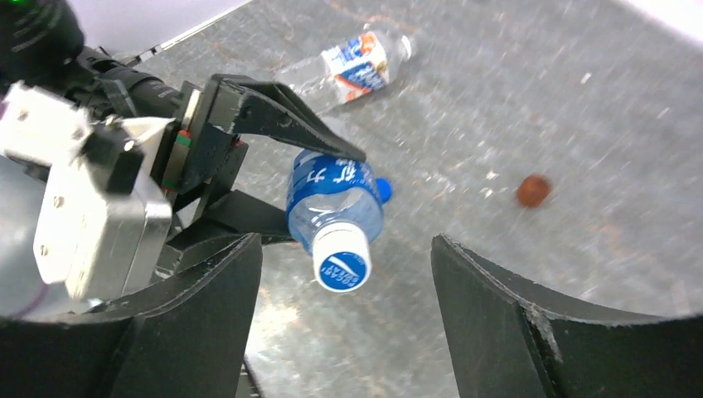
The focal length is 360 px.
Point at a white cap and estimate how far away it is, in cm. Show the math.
Pixel: (340, 242)
Edge pixels: (336, 222), (346, 292)
Apparent size = √((346 - 336)² + (292 - 222)²) = 71 px
Physical size ≈ 3.8 cm
Distance from the camera = focal length × physical size / apparent size = 360 × 3.8 / 71 = 19.3 cm
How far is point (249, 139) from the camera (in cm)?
49.5
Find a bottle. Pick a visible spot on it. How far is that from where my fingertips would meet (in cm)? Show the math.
Where the fingertips would meet: pixel (345, 240), depth ≈ 15.0 cm
Bottle: pixel (332, 203), depth ≈ 21.2 cm
Ahead = object depth - fingertip depth = 21.2 - 15.0 = 6.2 cm
Right of the fingertips ≈ -0.8 cm
Down from the fingertips ≈ -1.5 cm
Straight-line distance = √(ahead² + right² + down²) = √(6.2² + (-0.8)² + (-1.5)²) = 6.4 cm
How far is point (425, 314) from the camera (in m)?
0.37
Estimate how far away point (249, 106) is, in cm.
16.7
